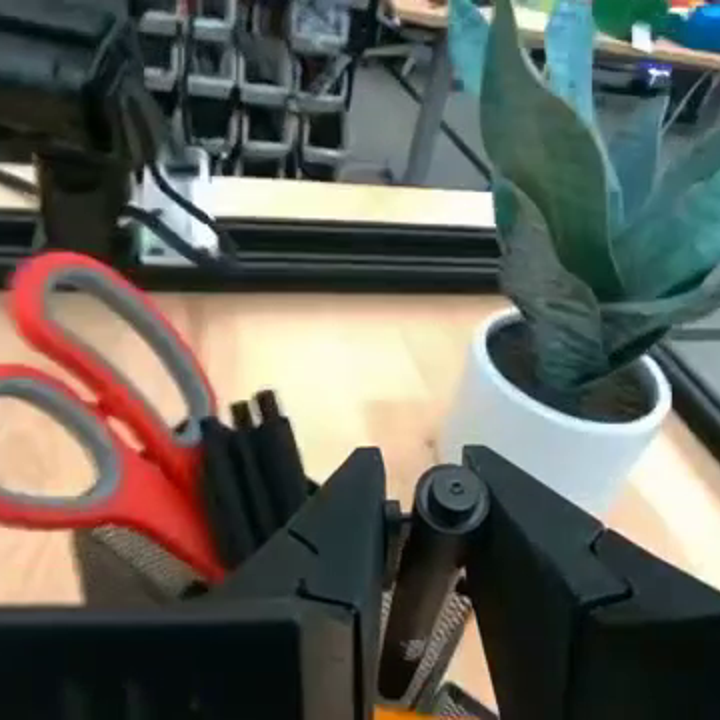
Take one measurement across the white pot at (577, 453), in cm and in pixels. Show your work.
True span ≈ 8.8 cm
Edge pixels: (462, 379), (647, 445)
Span in pixels = sqrt((647 - 462)^2 + (445 - 379)^2) = 196 px
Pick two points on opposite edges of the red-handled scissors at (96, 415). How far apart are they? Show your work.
True span ≈ 6.6 cm
Edge pixels: (66, 526), (132, 287)
Span in pixels = sqrt((132 - 66)^2 + (526 - 287)^2) = 248 px
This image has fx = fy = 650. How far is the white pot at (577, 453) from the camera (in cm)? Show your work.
Depth = focal length * true span / span in pixels = 650 * 8.8 / 196 = 29.2 cm
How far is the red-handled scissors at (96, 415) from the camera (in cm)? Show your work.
Depth = focal length * true span / span in pixels = 650 * 6.6 / 248 = 17.3 cm
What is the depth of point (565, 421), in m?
0.276
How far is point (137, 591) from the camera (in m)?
0.177
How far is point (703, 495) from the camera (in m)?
0.358
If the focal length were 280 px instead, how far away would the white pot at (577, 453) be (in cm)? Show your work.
Depth = focal length * true span / span in pixels = 280 * 8.8 / 196 = 12.6 cm
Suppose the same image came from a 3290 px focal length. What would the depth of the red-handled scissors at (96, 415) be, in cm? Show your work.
Depth = focal length * true span / span in pixels = 3290 * 6.6 / 248 = 87.6 cm
